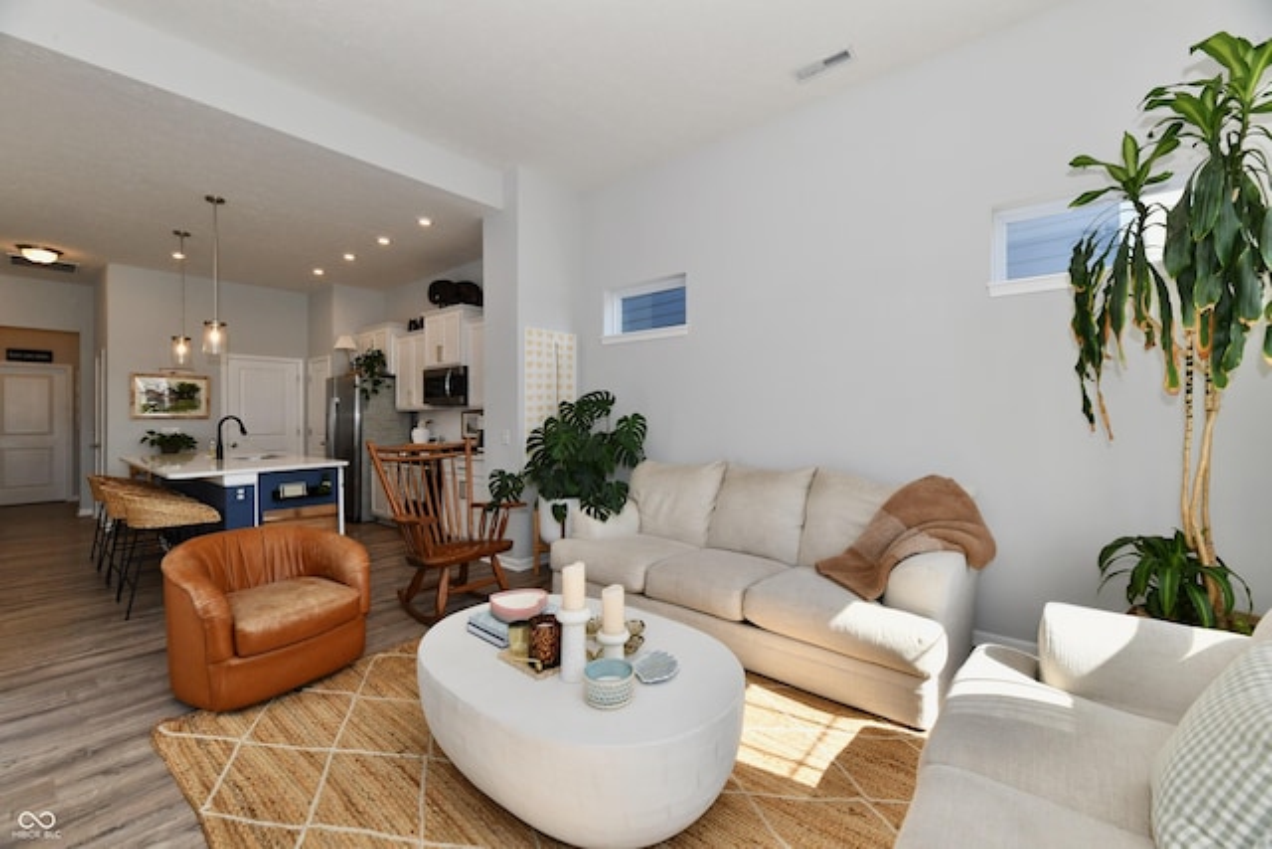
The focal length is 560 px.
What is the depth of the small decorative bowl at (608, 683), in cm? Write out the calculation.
Opposite edges: (606, 657), (606, 710)
Actual size ≈ 15.3 cm
Apparent size = 710 - 657 = 53 px
Depth = focal length · actual size / apparent size = 560 · 15.3 / 53 = 161.7 cm
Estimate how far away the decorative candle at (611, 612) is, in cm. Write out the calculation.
Opposite edges: (613, 584), (613, 634)
Actual size ≈ 16.4 cm
Apparent size = 634 - 584 = 50 px
Depth = focal length · actual size / apparent size = 560 · 16.4 / 50 = 183.7 cm
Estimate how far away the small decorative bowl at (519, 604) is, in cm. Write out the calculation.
Opposite edges: (489, 610), (548, 600)
Actual size ≈ 24.2 cm
Apparent size = √((548 - 489)² + (610 - 600)²) = 60 px
Depth = focal length · actual size / apparent size = 560 · 24.2 / 60 = 225.9 cm
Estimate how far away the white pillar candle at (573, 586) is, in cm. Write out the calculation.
Opposite edges: (573, 562), (573, 611)
Actual size ≈ 15.7 cm
Apparent size = 611 - 562 = 49 px
Depth = focal length · actual size / apparent size = 560 · 15.7 / 49 = 179.4 cm
